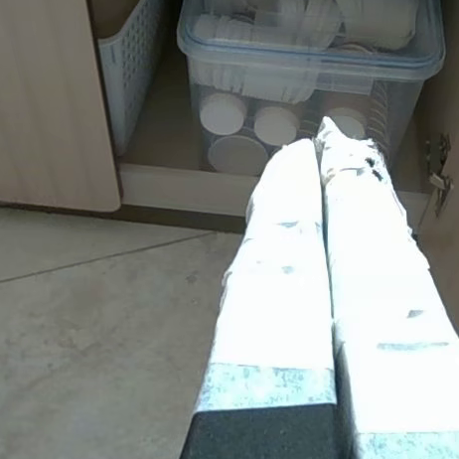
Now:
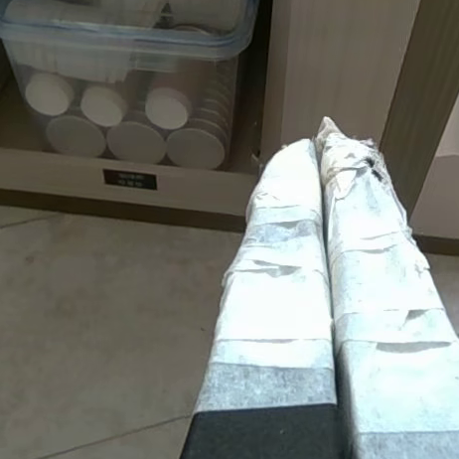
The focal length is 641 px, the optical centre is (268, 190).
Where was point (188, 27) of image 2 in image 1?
[353, 46]
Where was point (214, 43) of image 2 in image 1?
[411, 64]
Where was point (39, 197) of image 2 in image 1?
[191, 215]
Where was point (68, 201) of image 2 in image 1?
[220, 219]
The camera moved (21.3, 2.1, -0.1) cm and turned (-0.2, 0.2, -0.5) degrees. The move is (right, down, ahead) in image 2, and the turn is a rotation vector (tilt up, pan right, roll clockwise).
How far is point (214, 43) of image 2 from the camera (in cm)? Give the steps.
In image 1: (411, 64)
Lens distortion: small
Corrected for the turn = (411, 64) rotated by (0.2, -0.2, 0.5) degrees = (410, 63)
Shift in x = 410 - 214 = 196 px
Pixels from centre = 410 - 268 = 142 px
Depth = (focal length × move right - pixels from centre × move ahead) / shift = (641 × 21.3 - 142 × (-0.1)) / 196 = (13653.3 - (-14.2)) / 196 = 13667.5 / 196 = 69.7 cm
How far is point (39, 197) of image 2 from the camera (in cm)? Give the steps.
In image 1: (191, 215)
Lens distortion: small
Corrected for the turn = (191, 215) rotated by (0.2, -0.2, 0.5) degrees = (189, 212)
Shift in x = 189 - 39 = 150 px
Pixels from centre = 189 - 268 = -79 px
Depth = (focal length × move right - pixels from centre × move ahead) / shift = (641 × 21.3 - (-79) × (-0.1)) / 150 = (13653.3 - 7.9) / 150 = 13645.4 / 150 = 91.0 cm
